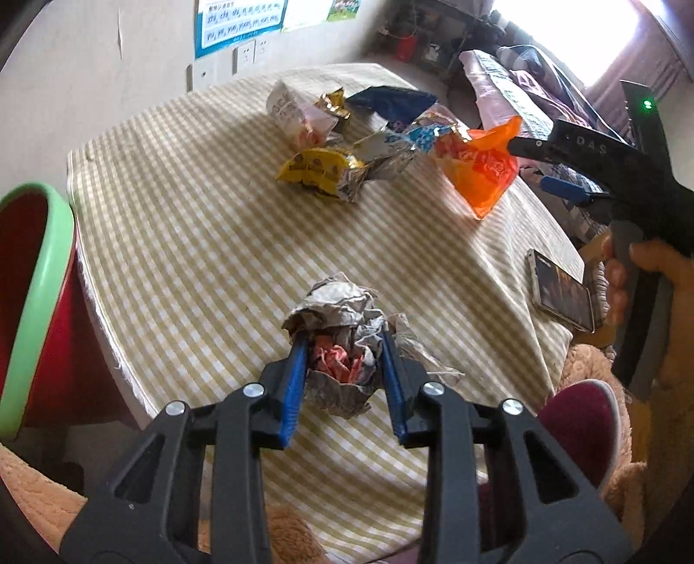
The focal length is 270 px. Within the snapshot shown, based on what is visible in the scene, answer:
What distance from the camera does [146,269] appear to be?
148mm

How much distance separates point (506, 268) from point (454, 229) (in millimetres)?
68

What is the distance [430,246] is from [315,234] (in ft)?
0.332

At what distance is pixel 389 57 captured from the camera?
1.689 meters

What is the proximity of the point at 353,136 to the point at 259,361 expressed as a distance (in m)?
0.241

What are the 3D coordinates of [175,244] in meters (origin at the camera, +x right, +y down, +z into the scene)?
(-0.122, -0.021, 0.163)

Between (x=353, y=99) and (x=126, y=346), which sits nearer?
(x=126, y=346)

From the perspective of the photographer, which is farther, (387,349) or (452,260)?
(452,260)

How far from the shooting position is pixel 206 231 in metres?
0.174

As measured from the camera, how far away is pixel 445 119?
0.909 feet

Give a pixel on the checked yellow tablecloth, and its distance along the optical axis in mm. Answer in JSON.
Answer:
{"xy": [195, 243], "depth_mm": 168}

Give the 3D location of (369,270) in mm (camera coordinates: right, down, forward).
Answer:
(18, -2, 198)

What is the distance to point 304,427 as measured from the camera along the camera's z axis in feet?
0.448

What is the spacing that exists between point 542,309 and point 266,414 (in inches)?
11.32

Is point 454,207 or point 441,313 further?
point 454,207

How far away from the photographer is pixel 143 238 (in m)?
0.156

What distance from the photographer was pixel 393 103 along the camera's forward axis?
0.804 ft

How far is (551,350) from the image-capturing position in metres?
0.211
